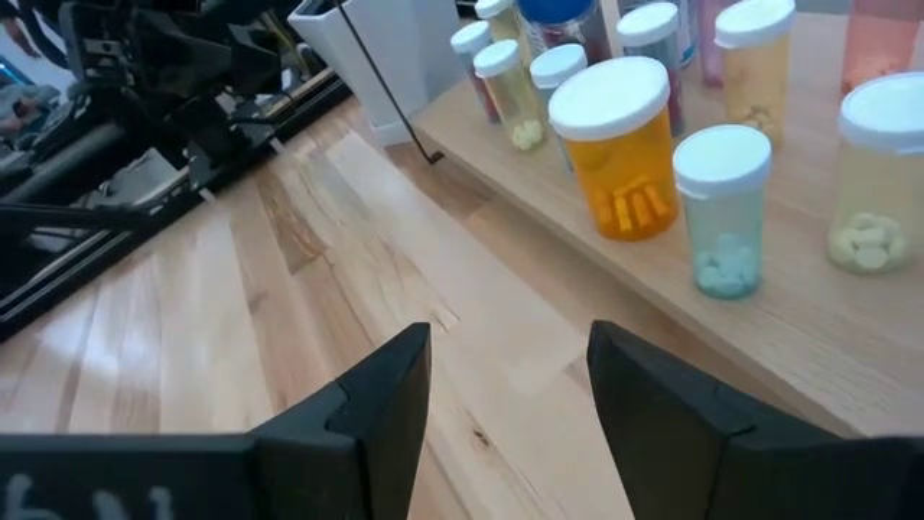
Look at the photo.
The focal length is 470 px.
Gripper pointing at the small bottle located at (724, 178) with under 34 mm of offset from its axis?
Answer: Nope
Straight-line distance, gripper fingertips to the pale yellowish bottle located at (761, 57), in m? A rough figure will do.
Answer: About 0.16 m.
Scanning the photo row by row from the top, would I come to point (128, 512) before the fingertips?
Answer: Nope.
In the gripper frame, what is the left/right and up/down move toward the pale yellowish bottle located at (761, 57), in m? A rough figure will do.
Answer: 0.10 m right and 0.07 m up.
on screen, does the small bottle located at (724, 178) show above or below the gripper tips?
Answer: Above.
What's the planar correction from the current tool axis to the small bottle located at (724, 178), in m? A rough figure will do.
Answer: 0.06 m right and 0.03 m up.
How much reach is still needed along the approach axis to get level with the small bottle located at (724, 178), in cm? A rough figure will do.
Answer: About 4 cm.
